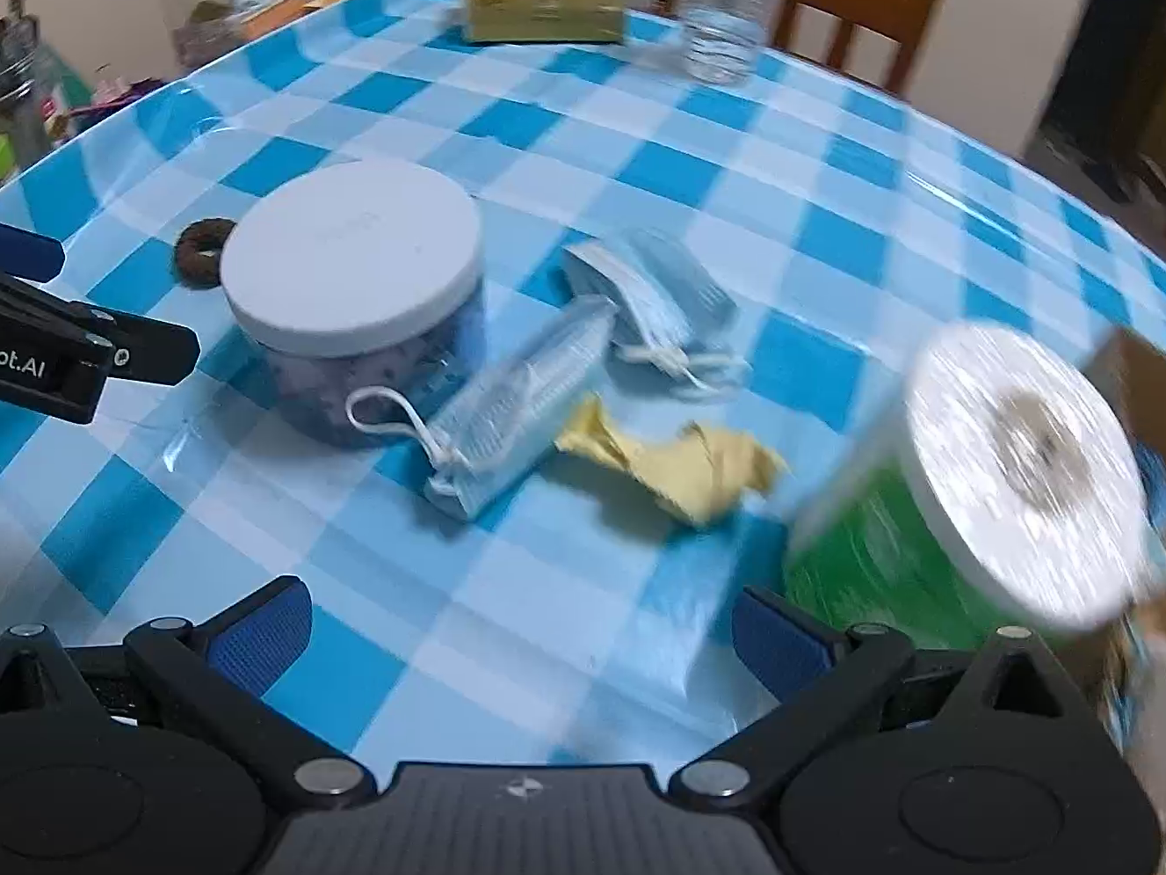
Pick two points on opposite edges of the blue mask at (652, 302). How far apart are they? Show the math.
Actual size ≈ 9.3 cm
Opposite edges: (596, 241), (732, 389)
Apparent size = √((732 - 596)² + (389 - 241)²) = 201 px
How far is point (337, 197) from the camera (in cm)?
23.9
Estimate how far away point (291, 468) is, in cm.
25.3
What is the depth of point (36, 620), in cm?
20.8
